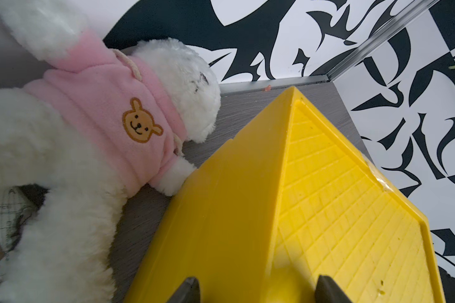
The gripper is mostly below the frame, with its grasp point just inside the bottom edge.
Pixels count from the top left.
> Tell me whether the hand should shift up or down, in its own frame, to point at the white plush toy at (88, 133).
It's up in the gripper's frame.
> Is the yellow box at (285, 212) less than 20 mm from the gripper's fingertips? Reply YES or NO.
NO
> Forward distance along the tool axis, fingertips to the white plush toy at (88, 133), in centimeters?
Still 10.6 cm.
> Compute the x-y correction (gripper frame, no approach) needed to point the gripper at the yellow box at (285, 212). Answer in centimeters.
Shift 1.5 cm to the right and 2.4 cm up.
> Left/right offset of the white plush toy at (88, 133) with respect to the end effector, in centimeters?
13.7 cm to the left or so.
